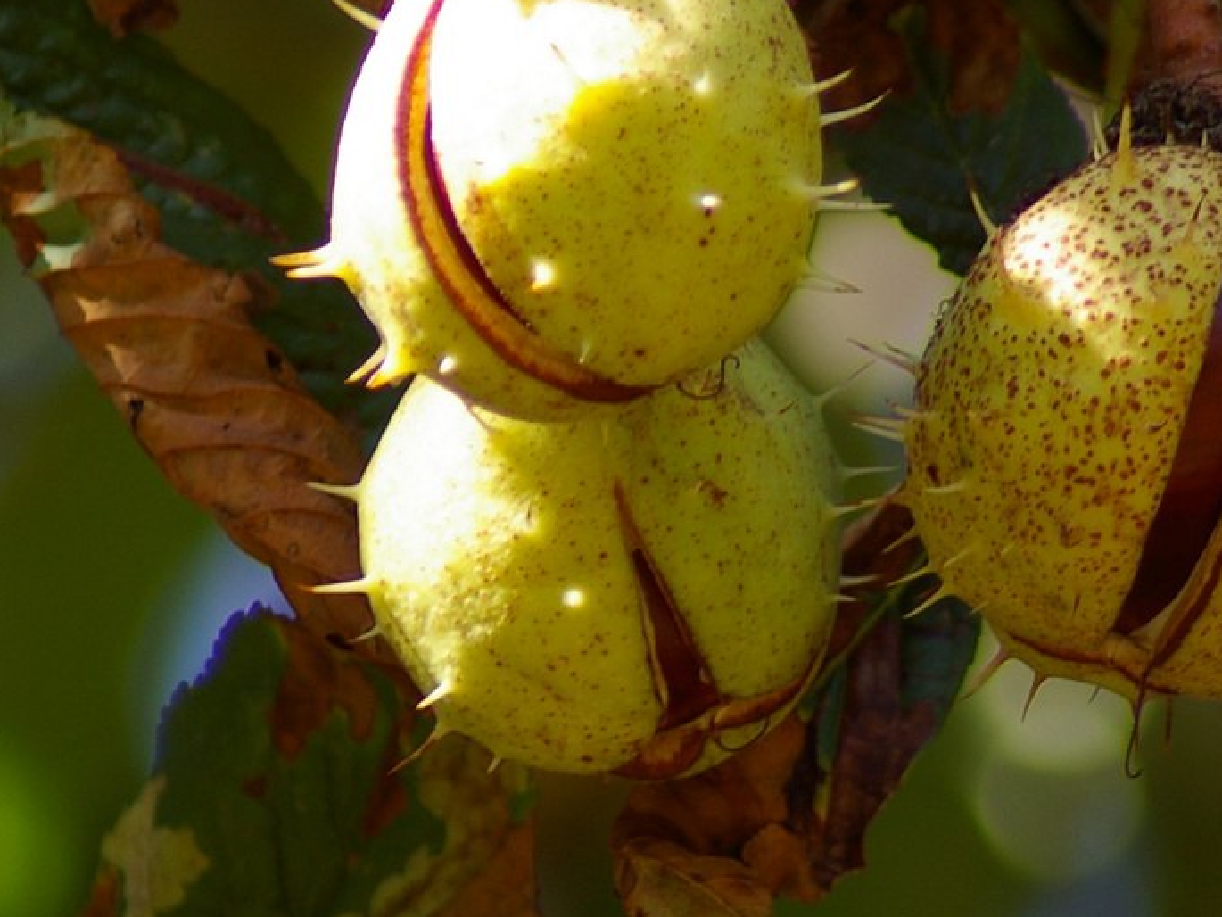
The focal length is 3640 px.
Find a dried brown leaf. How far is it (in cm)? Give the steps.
Location: (188, 361)
Edge pixels: (20, 140), (366, 621)
Span in the image = √((366 − 20)² + (621 − 140)²) = 593 px
Actual span ≈ 5.6 cm
Depth = focal length × actual span ÷ span in the image = 3640 × 5.6 ÷ 593 = 34.4 cm
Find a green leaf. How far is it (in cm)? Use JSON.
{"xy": [138, 116], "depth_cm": 36.9}
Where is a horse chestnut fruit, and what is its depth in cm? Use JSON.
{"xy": [1178, 423], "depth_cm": 31.5}
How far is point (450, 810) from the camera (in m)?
0.378
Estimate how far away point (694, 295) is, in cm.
29.3
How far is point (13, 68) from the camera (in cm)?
37.0
